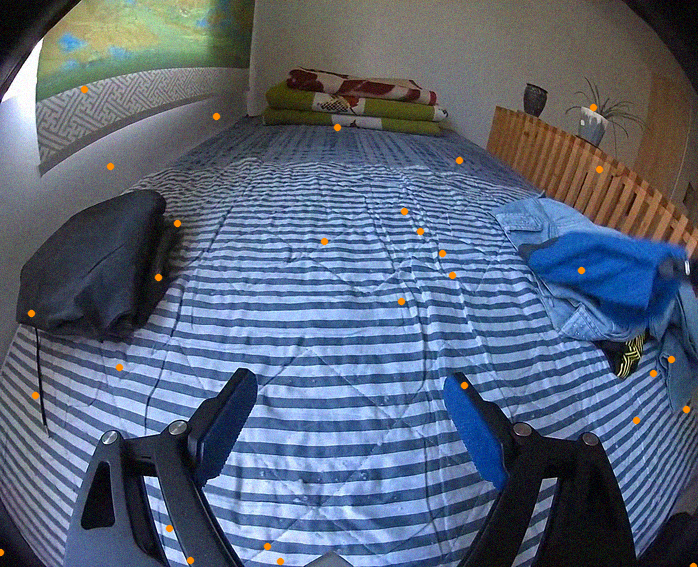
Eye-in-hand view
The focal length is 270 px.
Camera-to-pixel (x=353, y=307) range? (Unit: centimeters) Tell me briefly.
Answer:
About 28.6 centimeters from the camera.
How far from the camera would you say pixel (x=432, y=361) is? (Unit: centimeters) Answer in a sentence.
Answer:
Pixel (x=432, y=361) sits about 24.6 centimeters away.
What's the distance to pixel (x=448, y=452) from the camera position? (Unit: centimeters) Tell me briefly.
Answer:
Maybe 18.3 centimeters.
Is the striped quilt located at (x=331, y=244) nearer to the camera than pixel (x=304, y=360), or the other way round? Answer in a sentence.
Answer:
Pixel (x=304, y=360) is closer to the camera.
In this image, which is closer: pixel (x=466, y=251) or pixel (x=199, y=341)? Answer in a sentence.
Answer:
That would be pixel (x=199, y=341).
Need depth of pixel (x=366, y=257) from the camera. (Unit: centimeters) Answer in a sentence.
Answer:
Pixel (x=366, y=257) sits about 35.2 centimeters away.
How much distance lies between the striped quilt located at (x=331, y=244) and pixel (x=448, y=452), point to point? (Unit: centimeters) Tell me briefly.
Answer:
Around 28.9 centimeters, point to point.
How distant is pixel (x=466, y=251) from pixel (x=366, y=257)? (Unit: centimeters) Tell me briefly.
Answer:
About 15.7 centimeters, straight-line.
